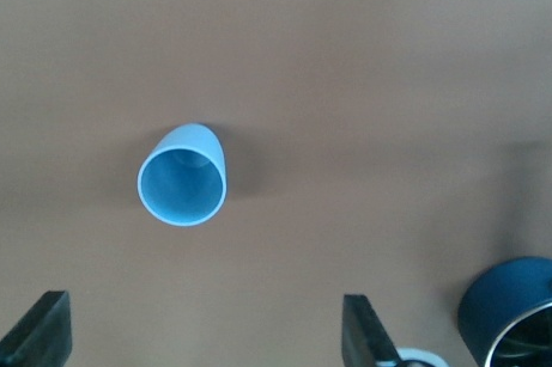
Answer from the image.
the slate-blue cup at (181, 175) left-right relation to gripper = left
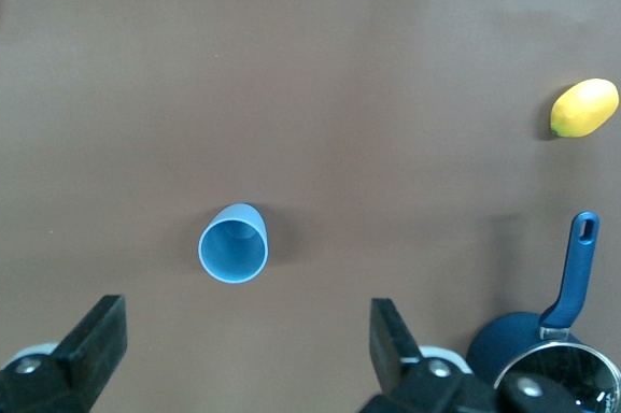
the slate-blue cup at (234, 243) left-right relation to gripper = left
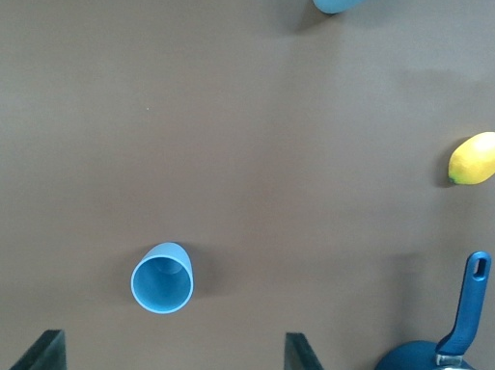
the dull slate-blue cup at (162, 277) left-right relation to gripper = left
